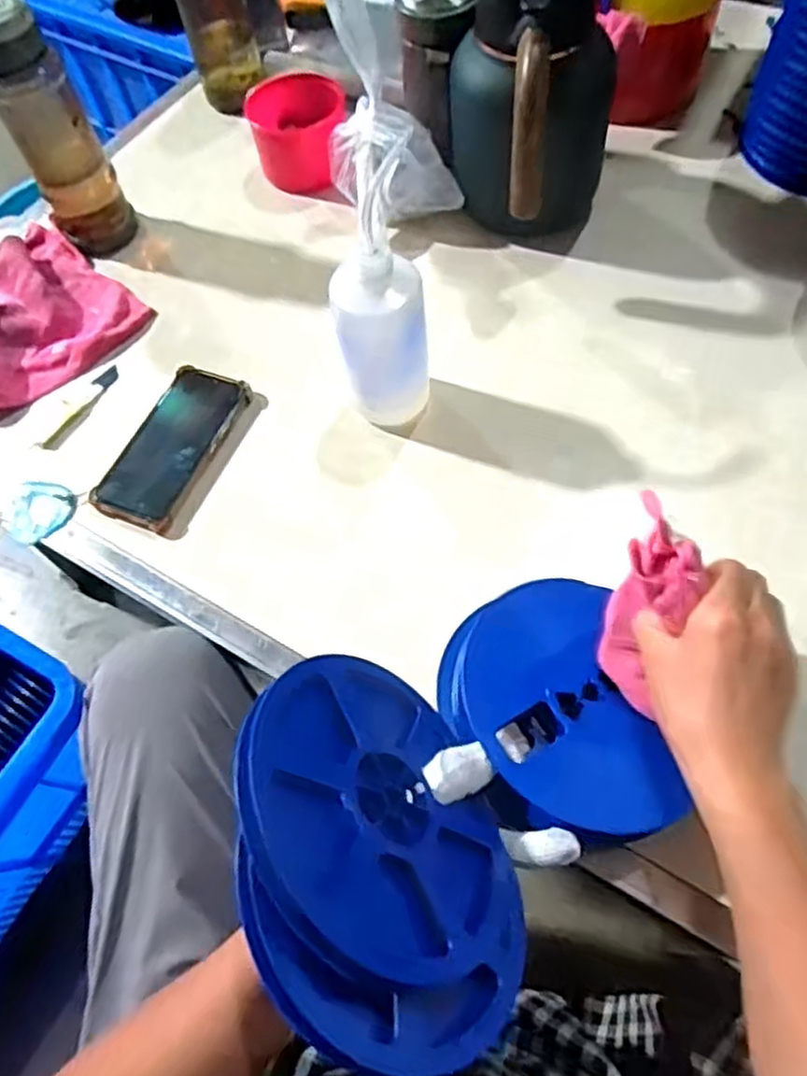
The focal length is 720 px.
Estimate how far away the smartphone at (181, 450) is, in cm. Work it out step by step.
Opposite edges: (218, 375), (123, 521)
Physical span parallel to the image plane ≈ 15.6 cm
Apparent span = √((218 − 123)² + (521 − 375)²) = 174 px
Distance = focal length × physical span ÷ apparent span = 720 × 15.6 ÷ 174 = 64.6 cm
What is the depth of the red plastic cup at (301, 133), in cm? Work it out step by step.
Opposite edges: (297, 72), (297, 195)
Physical span parallel to the image plane ≈ 13.4 cm
Apparent span = 195 − 72 = 123 px
Distance = focal length × physical span ÷ apparent span = 720 × 13.4 ÷ 123 = 78.4 cm
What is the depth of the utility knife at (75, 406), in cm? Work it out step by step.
Opposite edges: (33, 445), (114, 364)
Physical span parallel to the image plane ≈ 10.9 cm
Apparent span = √((114 − 33)² + (445 − 364)²) = 115 px
Distance = focal length × physical span ÷ apparent span = 720 × 10.9 ÷ 115 = 68.2 cm
